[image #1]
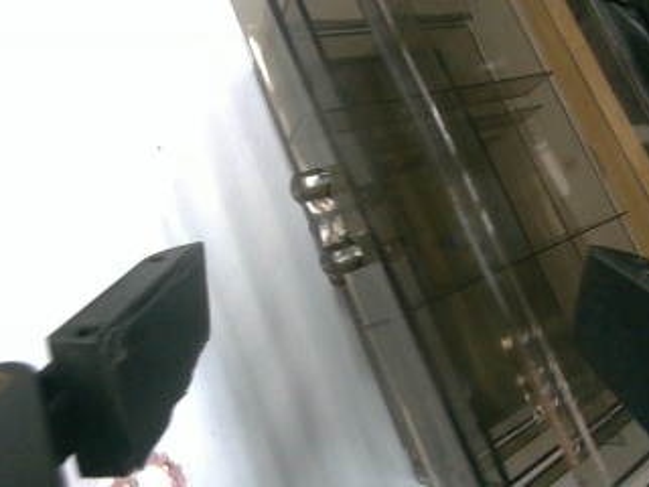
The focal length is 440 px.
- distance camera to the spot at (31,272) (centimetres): 18.8
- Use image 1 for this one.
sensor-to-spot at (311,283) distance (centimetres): 22.4
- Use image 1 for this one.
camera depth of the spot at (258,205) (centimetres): 22.8
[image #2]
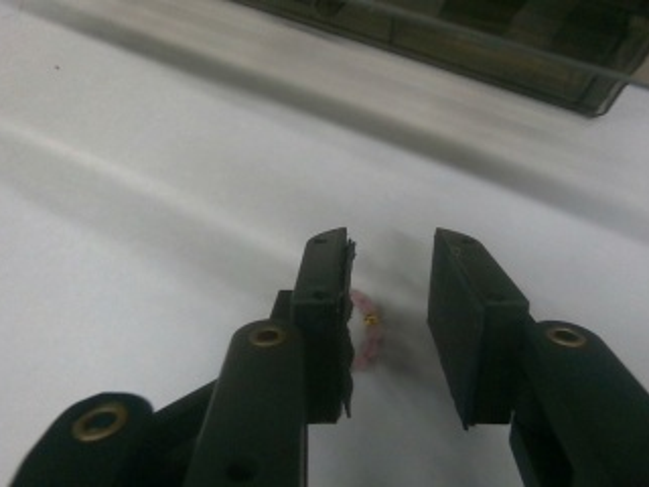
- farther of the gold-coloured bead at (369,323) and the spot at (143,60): spot at (143,60)
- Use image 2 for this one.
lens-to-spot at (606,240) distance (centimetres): 13.1
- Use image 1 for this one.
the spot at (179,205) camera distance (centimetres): 21.5
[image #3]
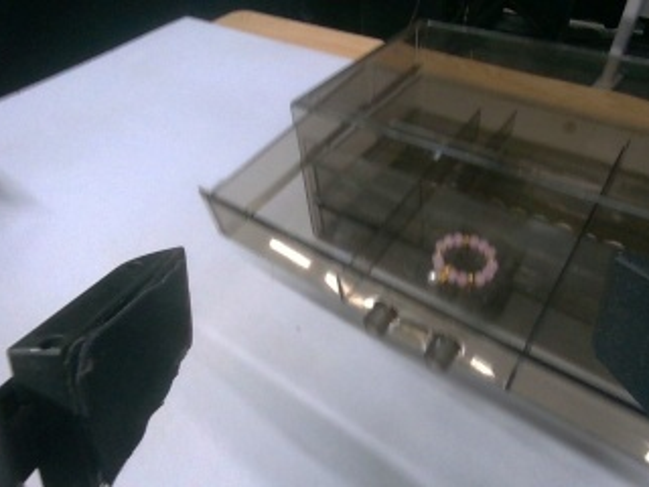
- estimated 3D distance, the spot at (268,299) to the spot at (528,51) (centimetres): 22.3
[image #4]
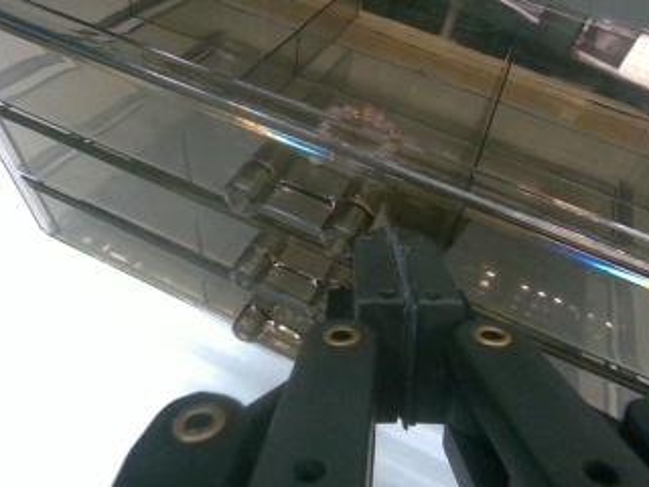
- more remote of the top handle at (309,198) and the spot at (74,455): spot at (74,455)
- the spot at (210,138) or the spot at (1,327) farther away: spot at (1,327)
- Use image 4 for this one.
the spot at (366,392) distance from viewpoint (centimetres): 5.9
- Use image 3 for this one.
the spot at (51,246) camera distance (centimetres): 33.8
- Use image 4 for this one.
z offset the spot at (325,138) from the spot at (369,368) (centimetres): 3.4
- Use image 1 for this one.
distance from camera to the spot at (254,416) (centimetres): 19.7
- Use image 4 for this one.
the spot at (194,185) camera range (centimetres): 12.8
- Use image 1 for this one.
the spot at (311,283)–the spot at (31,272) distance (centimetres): 12.1
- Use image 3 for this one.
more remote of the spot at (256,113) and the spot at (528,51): spot at (256,113)
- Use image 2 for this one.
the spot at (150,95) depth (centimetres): 16.8
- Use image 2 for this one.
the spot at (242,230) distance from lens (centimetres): 14.0
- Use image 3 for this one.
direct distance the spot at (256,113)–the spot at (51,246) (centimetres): 21.4
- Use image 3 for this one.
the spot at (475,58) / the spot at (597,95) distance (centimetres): 7.9
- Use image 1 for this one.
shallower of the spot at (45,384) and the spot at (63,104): spot at (45,384)
